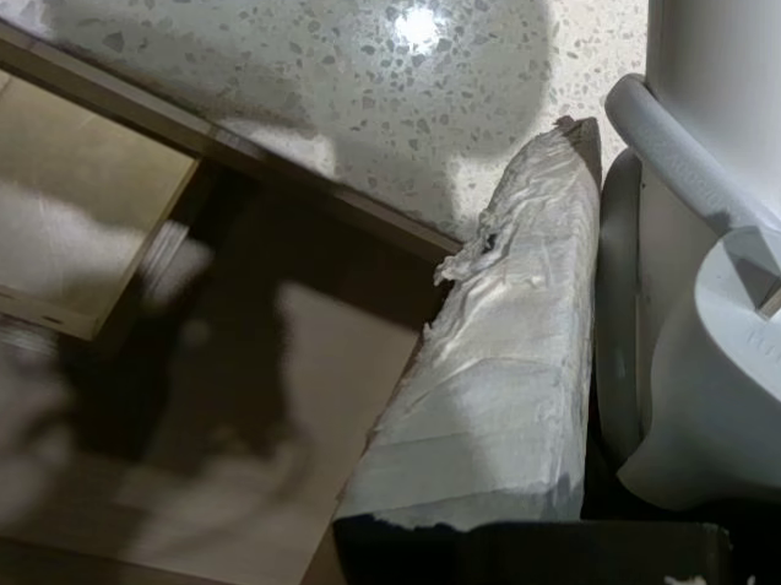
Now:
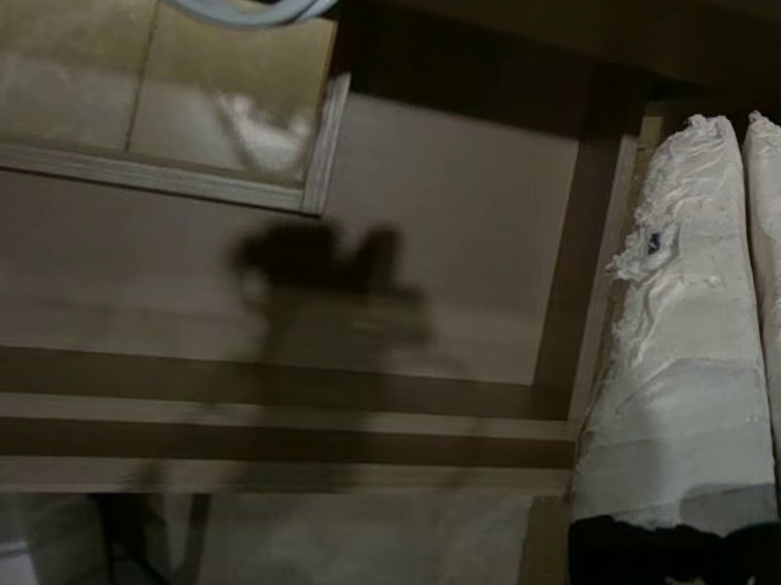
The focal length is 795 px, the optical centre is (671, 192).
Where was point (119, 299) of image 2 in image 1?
out of view
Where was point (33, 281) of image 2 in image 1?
out of view
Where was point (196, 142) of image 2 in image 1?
out of view
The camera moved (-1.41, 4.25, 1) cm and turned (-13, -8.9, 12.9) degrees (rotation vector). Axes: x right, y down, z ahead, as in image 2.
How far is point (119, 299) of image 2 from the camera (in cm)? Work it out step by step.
Same point in image 1: out of view, so can't triangulate
Estimated depth ≈ 67.1 cm
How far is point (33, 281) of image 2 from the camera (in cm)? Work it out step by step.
Same point in image 1: out of view, so can't triangulate
Estimated depth ≈ 64.5 cm
